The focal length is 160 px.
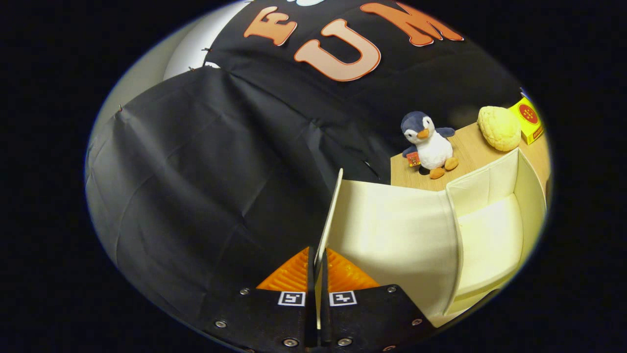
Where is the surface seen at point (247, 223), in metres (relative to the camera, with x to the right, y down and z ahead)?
(-0.232, 0.155, 0.479)

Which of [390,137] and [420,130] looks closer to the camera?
[420,130]

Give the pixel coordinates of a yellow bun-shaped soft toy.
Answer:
(499, 128)

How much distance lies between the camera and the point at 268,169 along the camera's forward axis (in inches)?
23.36

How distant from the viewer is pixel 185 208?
0.37 meters

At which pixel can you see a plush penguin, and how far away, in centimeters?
(428, 144), 36.0 centimeters

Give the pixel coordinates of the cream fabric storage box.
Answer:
(531, 186)

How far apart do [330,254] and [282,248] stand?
1.503 feet

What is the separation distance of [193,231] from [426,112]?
3.256 feet

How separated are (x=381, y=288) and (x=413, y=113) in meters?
0.46

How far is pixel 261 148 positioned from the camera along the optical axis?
60.7 centimetres

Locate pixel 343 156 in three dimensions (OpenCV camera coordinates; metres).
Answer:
(0.130, -0.153, 0.801)

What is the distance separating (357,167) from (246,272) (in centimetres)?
74.2

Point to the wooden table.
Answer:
(472, 147)

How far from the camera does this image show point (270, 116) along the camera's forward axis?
666mm

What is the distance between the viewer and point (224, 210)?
44.9 cm

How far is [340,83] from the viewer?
0.56m

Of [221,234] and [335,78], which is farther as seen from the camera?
[335,78]

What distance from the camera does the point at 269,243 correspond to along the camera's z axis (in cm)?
49.6

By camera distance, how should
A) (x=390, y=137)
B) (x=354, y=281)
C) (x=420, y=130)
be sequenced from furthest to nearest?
1. (x=390, y=137)
2. (x=420, y=130)
3. (x=354, y=281)

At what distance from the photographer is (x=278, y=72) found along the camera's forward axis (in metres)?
0.58

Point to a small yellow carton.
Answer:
(528, 117)
